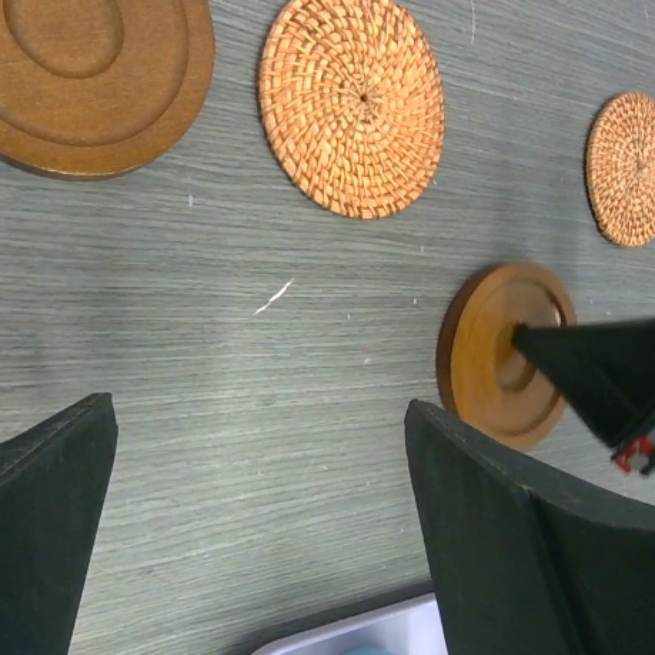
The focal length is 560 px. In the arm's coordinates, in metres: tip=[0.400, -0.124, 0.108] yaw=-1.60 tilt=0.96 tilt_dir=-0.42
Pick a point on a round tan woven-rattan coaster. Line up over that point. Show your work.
Round tan woven-rattan coaster: pixel (350, 84)
Going straight down, the gripper lands at: (155, 382)
Gap right in the picture ≈ 0.088 m
Gap up in the picture ≈ 0.135 m
Picture right, in the arm's axes = (cos(yaw), sin(yaw)) = (cos(-1.60), sin(-1.60)) = (-0.029, -1.000)
Picture up, in the arm's axes = (-sin(yaw), cos(yaw)) = (1.000, -0.029)
Move = gap right × picture right + gap up × picture up = 0.088 × (-0.029, -1.000) + 0.135 × (1.000, -0.029) = (0.132, -0.092) m
Goal = tip + move = (0.400, -0.124) + (0.132, -0.092) = (0.532, -0.216) m
Length of the move = √(0.132² + (-0.092)²) = 0.161 m
Already lined up (within 0.02 m)? 0.161 ≥ 0.02, so no
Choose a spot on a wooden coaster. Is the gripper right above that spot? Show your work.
Wooden coaster: pixel (74, 89)
Going straight down, the gripper lands at: (155, 382)
Gap right in the picture ≈ -0.034 m
Gap up in the picture ≈ 0.107 m
Picture right, in the arm's axes = (cos(yaw), sin(yaw)) = (cos(-1.60), sin(-1.60)) = (-0.029, -1.000)
Picture up, in the arm's axes = (-sin(yaw), cos(yaw)) = (1.000, -0.029)
Move = gap right × picture right + gap up × picture up = -0.034 × (-0.029, -1.000) + 0.107 × (1.000, -0.029) = (0.108, 0.031) m
Goal = tip + move = (0.400, -0.124) + (0.108, 0.031) = (0.508, -0.093) m
Length of the move = √(0.108² + 0.031²) = 0.112 m
Lined up (within 0.02 m)? 0.112 ≥ 0.02, so no
